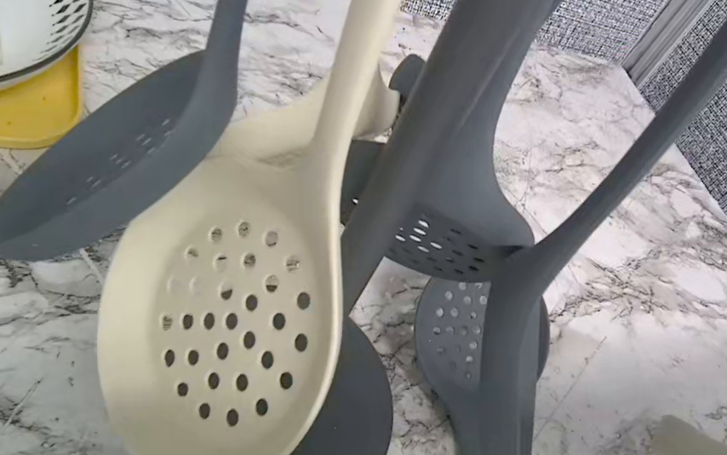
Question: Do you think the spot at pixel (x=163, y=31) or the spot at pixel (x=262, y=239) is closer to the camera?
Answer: spot at pixel (x=262, y=239)

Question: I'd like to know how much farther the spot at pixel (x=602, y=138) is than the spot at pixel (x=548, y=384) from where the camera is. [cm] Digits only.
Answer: 26.1

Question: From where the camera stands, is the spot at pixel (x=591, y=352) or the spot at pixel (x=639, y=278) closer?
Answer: spot at pixel (x=591, y=352)

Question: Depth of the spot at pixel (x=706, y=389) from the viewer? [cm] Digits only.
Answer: 47.7

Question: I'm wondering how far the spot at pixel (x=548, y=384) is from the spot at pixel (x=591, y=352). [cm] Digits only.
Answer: 6.3

